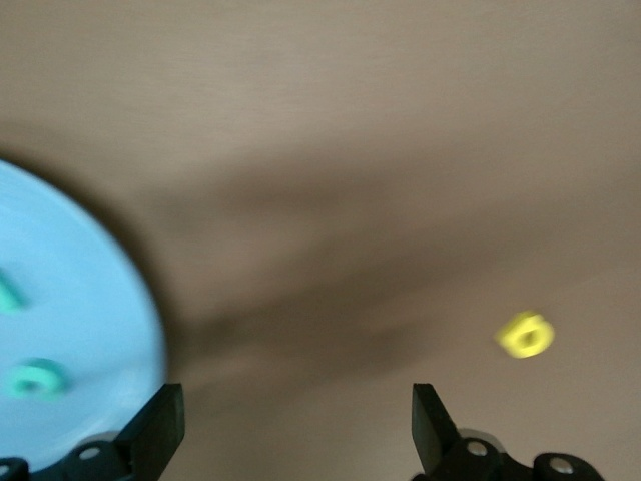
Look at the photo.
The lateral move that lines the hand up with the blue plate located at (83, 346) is 116 mm to the left.
